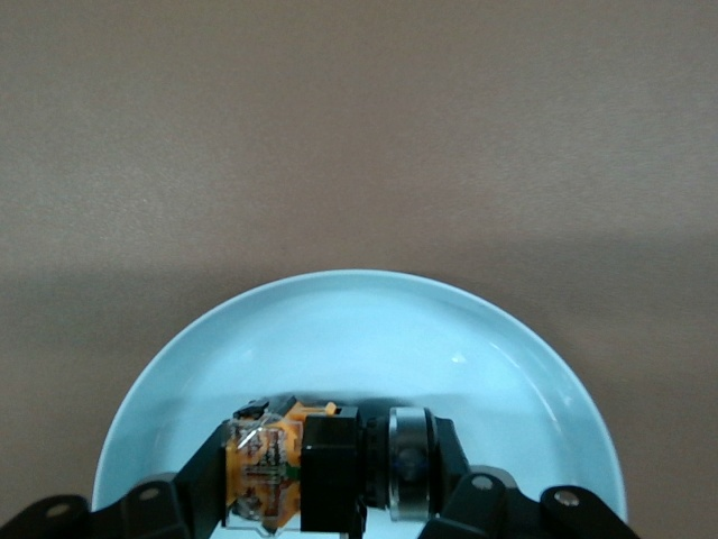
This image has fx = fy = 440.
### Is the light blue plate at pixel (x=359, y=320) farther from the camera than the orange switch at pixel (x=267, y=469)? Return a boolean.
True

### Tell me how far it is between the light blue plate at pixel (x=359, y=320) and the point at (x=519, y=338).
Somewhere around 5.6 cm.

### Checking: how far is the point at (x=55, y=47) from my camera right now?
I'd say 15.8 cm.

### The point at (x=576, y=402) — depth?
I'd estimate 15.0 cm.

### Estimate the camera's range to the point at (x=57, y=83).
15.9 cm or so.

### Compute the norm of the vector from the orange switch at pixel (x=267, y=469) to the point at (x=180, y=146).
It's about 11.7 cm.

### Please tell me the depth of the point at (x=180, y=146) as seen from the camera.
The depth is 16.0 cm.

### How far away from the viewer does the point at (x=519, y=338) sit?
Close to 14.9 cm.

